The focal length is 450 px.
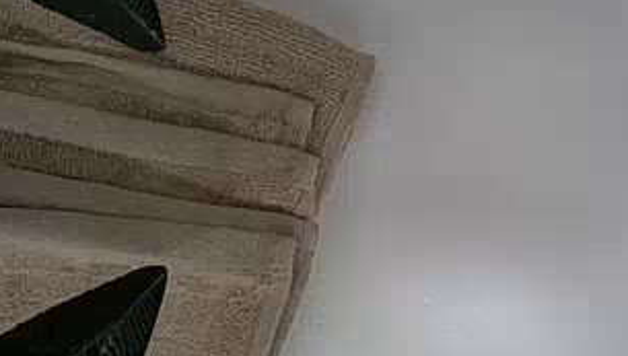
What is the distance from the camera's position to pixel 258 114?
0.215 meters

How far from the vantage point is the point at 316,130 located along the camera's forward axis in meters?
0.220

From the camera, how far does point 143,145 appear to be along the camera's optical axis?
208 millimetres

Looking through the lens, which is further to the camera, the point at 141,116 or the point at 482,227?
the point at 482,227

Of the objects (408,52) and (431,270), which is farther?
(431,270)

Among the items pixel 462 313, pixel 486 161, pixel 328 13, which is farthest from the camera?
pixel 462 313

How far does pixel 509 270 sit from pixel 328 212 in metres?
0.115

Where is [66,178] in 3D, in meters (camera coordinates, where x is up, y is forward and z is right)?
(0.000, 0.212, -0.113)

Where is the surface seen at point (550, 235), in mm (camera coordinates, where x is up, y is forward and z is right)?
(-33, 250, 136)

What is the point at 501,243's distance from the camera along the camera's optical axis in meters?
0.252

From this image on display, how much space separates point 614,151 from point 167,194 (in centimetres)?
23.3

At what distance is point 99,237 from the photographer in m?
0.207

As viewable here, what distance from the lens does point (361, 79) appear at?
0.209m

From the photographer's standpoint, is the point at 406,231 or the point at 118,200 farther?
the point at 406,231

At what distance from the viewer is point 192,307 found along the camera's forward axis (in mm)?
224

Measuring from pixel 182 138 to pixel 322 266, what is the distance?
10.5cm

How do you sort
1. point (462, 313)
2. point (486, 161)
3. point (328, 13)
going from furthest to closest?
point (462, 313), point (486, 161), point (328, 13)

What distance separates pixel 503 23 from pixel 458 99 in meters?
0.041

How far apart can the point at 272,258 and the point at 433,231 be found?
0.091 meters

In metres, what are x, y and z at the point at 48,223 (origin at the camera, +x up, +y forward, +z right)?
(-0.020, 0.205, -0.117)

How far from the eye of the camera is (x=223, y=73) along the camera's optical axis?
0.210m

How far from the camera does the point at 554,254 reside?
0.255 m
